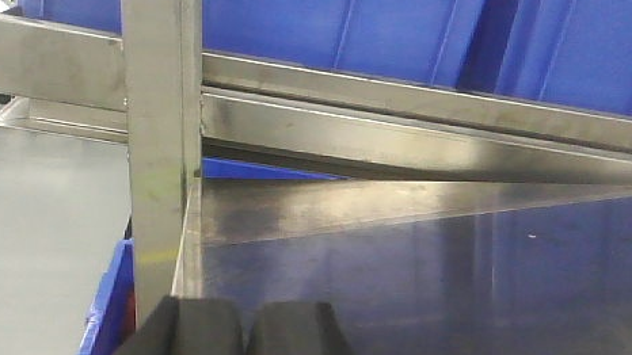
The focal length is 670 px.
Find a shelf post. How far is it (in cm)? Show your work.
Position in the image: (159, 95)
Edges: (127, 109), (199, 107)
Span in pixels = sqrt((199 - 127)**2 + (109 - 107)**2) = 72 px
Actual span ~ 6.4 cm
Depth = focal length * actual span / span in pixels = 670 * 6.4 / 72 = 59.6 cm
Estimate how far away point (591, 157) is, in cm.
62.1
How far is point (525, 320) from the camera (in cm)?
38.3
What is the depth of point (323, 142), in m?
0.61
